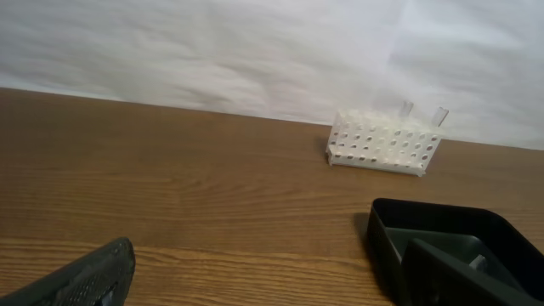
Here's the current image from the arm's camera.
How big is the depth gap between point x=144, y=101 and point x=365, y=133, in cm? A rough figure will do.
about 15 cm
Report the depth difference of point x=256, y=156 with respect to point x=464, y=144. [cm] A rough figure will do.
about -18 cm
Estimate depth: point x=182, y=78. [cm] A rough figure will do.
about 59 cm
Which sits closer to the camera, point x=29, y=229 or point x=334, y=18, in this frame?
point x=29, y=229
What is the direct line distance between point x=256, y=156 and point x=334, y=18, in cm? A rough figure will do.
about 31 cm
